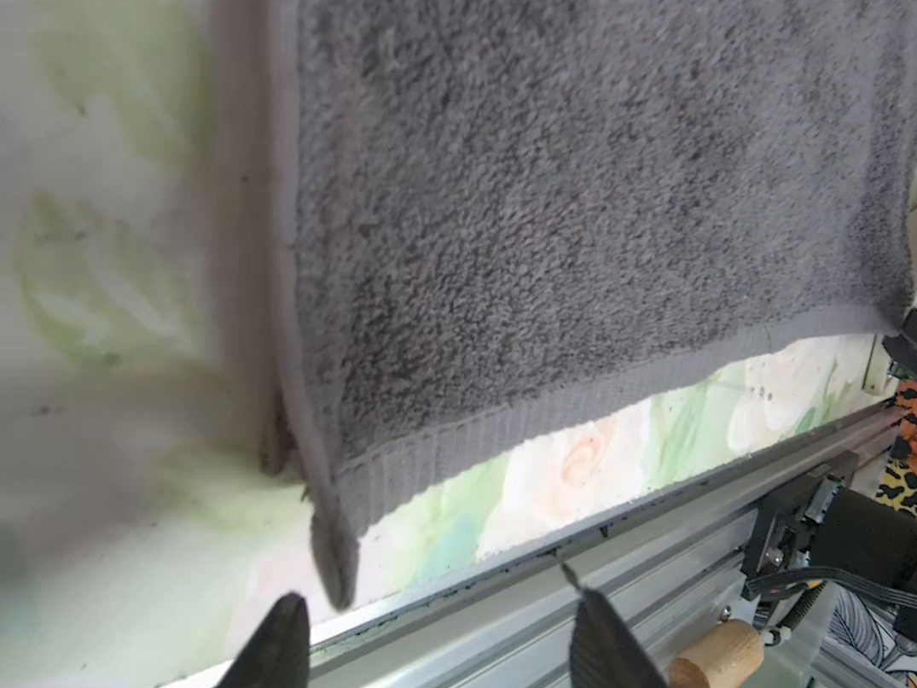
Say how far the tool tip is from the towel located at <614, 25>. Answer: The towel located at <614, 25> is 115 mm away.
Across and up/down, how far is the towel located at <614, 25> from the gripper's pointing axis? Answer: It's 38 mm right and 82 mm up in the gripper's frame.
